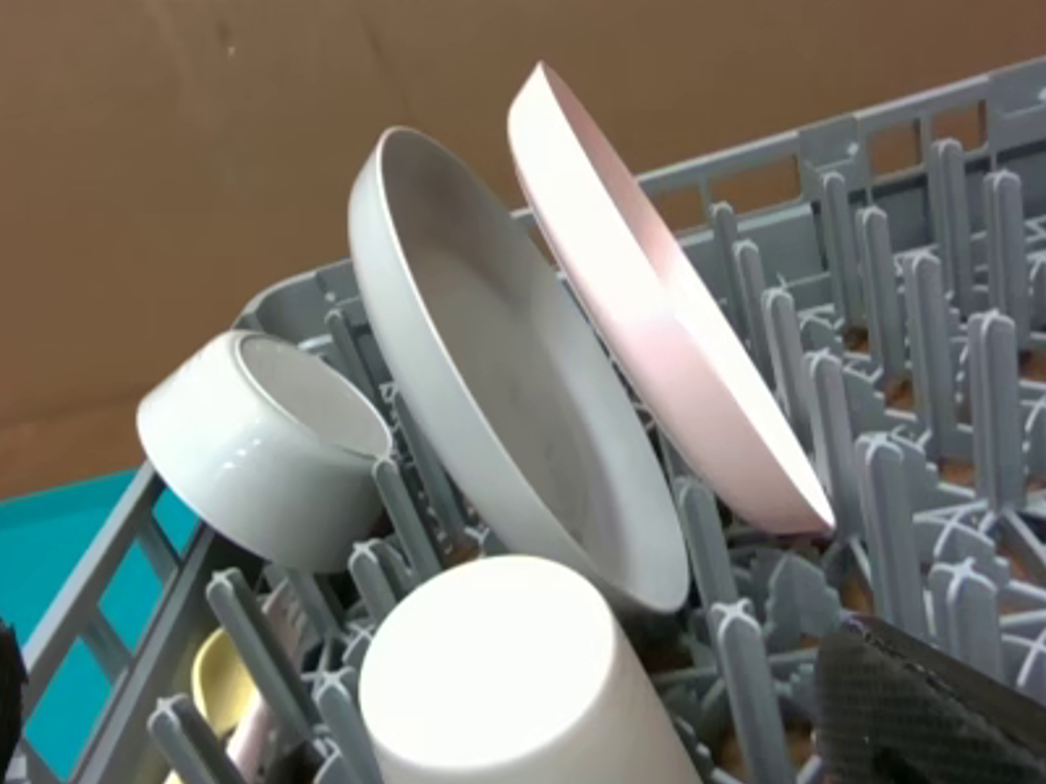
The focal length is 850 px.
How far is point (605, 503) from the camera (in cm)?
31.5
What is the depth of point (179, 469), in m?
0.322
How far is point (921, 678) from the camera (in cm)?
7.6
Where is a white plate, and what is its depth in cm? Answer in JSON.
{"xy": [513, 390], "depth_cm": 31.7}
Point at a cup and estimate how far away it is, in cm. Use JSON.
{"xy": [519, 727], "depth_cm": 15.5}
